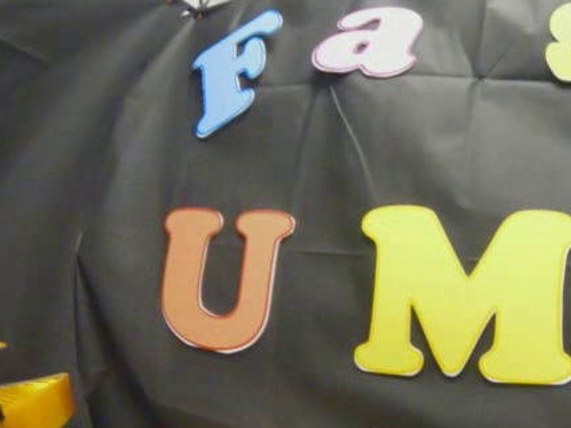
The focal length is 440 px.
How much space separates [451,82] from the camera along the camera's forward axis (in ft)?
2.833

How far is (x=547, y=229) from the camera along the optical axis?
27.22 inches

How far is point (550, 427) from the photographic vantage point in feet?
1.953

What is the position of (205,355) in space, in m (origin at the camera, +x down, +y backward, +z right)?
(0.338, -0.948, -0.209)

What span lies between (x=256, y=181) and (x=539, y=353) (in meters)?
0.731

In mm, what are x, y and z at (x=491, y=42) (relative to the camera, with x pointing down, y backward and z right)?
(-464, -852, 417)

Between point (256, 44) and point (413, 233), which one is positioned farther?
point (256, 44)

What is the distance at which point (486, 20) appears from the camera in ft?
2.847

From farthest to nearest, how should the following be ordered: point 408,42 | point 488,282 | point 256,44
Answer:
1. point 256,44
2. point 408,42
3. point 488,282

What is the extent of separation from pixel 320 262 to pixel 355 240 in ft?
0.292

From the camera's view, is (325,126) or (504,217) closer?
(504,217)

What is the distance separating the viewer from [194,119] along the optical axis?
1.155m

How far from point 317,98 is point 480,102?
1.224 ft

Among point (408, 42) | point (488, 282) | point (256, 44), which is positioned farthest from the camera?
point (256, 44)

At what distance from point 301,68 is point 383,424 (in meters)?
0.922

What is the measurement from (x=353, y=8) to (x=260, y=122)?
417 mm

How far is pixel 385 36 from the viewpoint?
96.4 cm

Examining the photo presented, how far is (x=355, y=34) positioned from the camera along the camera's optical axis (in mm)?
1000

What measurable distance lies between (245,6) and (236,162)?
0.613 m

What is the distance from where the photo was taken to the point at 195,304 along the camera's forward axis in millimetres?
985

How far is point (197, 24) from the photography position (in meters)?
1.271

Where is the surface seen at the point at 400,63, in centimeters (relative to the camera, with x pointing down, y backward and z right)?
(-39.0, -92.3, 22.6)

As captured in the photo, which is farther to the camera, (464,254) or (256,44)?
(256,44)
